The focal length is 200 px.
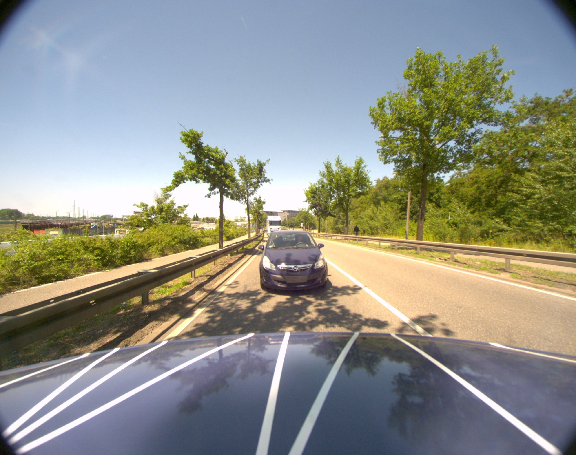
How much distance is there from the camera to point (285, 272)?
15.1 feet

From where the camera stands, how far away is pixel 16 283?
481 centimetres

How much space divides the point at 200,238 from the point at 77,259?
964 cm

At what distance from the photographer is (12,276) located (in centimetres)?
500

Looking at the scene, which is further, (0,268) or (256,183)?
(256,183)

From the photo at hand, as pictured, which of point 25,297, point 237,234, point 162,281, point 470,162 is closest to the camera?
point 162,281

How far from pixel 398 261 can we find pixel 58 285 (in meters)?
12.0

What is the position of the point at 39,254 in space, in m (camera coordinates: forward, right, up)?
(5.63, -6.86, -0.74)

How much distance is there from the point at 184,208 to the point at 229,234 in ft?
26.7

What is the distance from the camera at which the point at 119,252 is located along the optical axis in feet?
26.2

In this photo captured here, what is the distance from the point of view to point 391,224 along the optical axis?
1199 inches

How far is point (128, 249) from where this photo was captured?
8297 millimetres

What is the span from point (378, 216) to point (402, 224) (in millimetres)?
5243

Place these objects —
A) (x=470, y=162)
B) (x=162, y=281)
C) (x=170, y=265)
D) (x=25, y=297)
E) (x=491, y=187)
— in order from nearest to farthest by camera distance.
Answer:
(x=162, y=281) < (x=25, y=297) < (x=170, y=265) < (x=470, y=162) < (x=491, y=187)

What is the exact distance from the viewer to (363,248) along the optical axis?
48.1 ft

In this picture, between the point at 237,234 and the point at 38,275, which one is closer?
the point at 38,275

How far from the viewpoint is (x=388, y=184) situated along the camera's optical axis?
3715cm

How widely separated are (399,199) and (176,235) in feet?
109

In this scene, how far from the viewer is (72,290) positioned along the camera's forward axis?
17.4 ft

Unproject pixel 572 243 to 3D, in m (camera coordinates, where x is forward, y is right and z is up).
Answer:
(10.05, 14.02, -0.78)

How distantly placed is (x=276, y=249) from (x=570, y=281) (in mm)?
8117

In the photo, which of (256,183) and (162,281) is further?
(256,183)

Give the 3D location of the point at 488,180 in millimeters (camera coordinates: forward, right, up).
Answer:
(19502, 19054, 4444)
